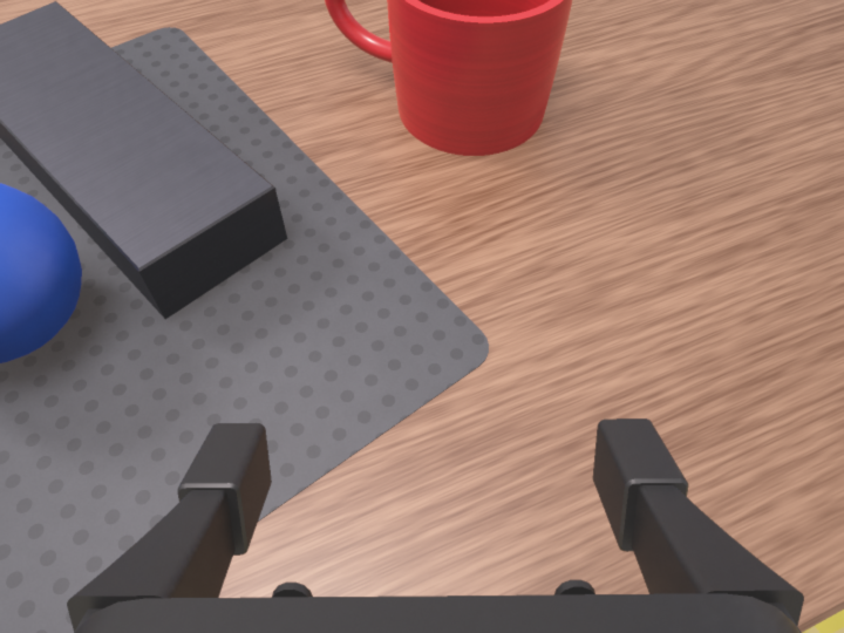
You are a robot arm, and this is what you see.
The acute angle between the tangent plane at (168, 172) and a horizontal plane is 0°.
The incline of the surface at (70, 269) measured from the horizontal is 90°.
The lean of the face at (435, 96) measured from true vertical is 3°.
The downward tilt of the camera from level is 55°.
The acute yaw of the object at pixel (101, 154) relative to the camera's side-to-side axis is 46°.
